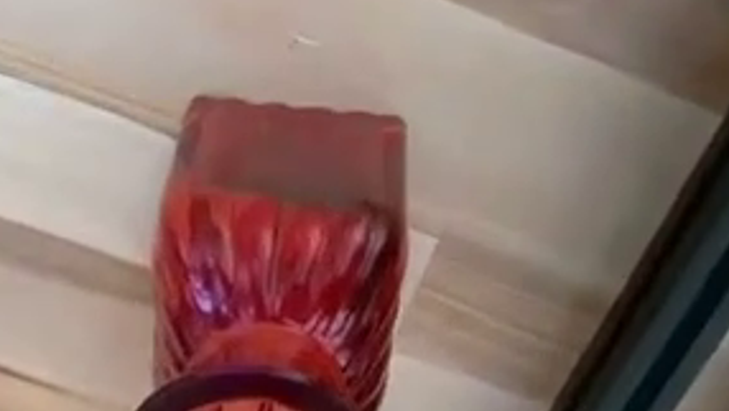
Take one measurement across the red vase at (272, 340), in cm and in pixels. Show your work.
Real size ≈ 4.1 cm
Edge pixels: (156, 328), (389, 352)
Size in the image = √((389 − 156)² + (352 − 328)²) = 234 px
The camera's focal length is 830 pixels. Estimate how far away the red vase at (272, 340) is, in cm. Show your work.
Distance = focal length × real size ÷ size in the image = 830 × 4.1 ÷ 234 = 14.5 cm
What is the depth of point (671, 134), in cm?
19.9
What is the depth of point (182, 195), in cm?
14.7
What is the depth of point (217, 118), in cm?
18.6
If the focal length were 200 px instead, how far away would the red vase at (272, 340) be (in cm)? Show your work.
Distance = focal length × real size ÷ size in the image = 200 × 4.1 ÷ 234 = 3.5 cm
